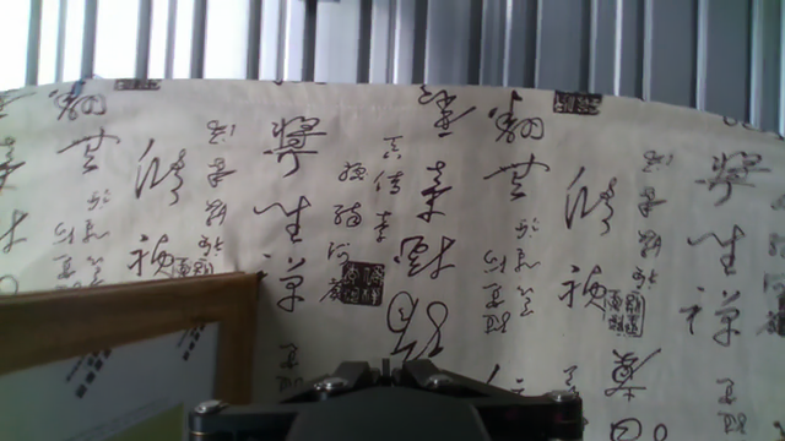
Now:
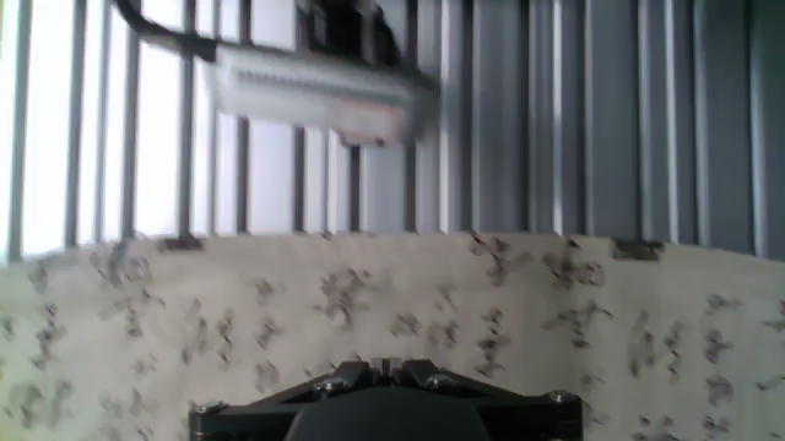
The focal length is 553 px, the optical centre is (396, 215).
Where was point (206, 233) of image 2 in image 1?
[163, 78]
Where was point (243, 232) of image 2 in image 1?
[198, 78]
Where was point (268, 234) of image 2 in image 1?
[221, 79]
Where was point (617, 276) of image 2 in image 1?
[557, 129]
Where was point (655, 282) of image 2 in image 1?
[593, 137]
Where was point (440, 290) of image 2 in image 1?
[388, 140]
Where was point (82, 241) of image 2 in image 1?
[44, 82]
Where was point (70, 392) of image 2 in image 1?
[25, 219]
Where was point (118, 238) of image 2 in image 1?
[78, 79]
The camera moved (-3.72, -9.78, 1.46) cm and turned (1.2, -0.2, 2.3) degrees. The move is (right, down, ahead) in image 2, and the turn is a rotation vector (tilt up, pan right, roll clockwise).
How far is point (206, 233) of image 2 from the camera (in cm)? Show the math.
Match in image 1: (163, 78)
Lens distortion: small
Without the rotation = (163, 78) rotated by (-1.2, 0.2, -2.3) degrees = (161, 100)
Disparity in y = 100 - 233 = -133 px
Pixels from centre = 100 - 215 = -115 px
Depth = (focal length * move down - pixels from centre * move ahead) / disparity = (553 * (-9.78) - (-115) * 1.46) / (-133) = (-5408.34 - (-167.9)) / (-133) = -5240.44 / (-133) = 39.4 cm
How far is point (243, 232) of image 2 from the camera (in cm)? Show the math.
Match in image 1: (198, 78)
Lens distortion: small
Without the rotation = (198, 78) rotated by (-1.2, 0.2, -2.3) degrees = (196, 98)
Disparity in y = 98 - 232 = -134 px
Pixels from centre = 98 - 215 = -117 px
Depth = (focal length * move down - pixels from centre * move ahead) / disparity = (553 * (-9.78) - (-117) * 1.46) / (-134) = (-5408.34 - (-170.82)) / (-134) = -5237.52 / (-134) = 39.1 cm
